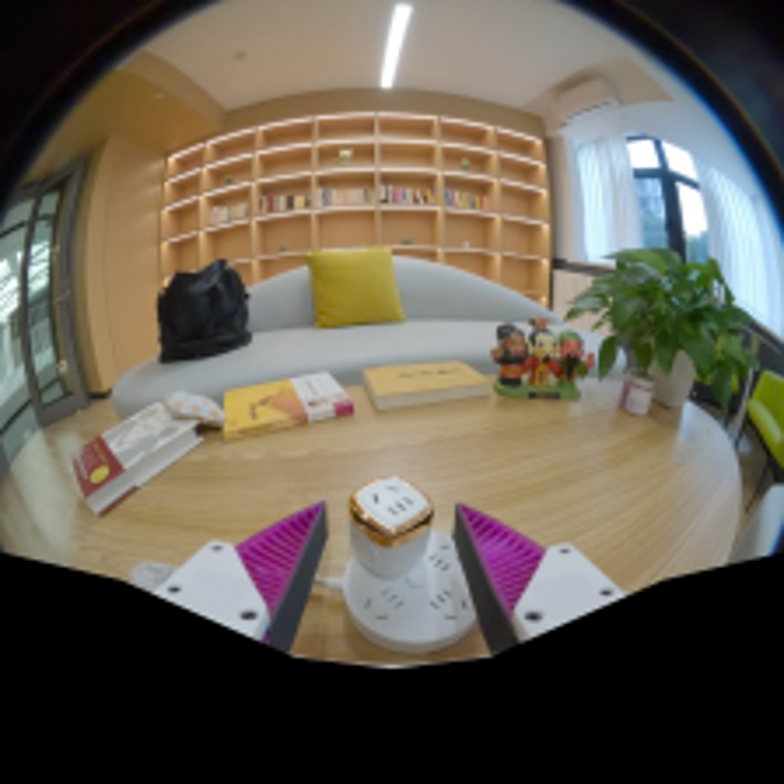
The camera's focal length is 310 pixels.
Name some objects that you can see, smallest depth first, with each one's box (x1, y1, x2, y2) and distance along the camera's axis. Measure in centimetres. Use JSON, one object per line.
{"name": "yellow book", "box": [224, 371, 354, 441], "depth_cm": 45.9}
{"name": "colorful cartoon figurine", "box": [560, 329, 595, 399], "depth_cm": 48.8}
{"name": "colorful cartoon figurine", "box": [490, 322, 528, 388], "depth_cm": 49.4}
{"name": "yellow book", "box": [364, 360, 490, 410], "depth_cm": 50.3}
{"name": "colorful cartoon figurine", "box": [522, 318, 560, 388], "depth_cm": 50.5}
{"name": "black backpack", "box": [158, 259, 252, 364], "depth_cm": 86.3}
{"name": "yellow pillow", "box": [304, 248, 406, 329], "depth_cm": 127.0}
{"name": "gray sofa", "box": [112, 256, 560, 416], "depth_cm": 142.9}
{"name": "wooden bookshelf", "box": [161, 112, 553, 304], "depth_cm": 247.4}

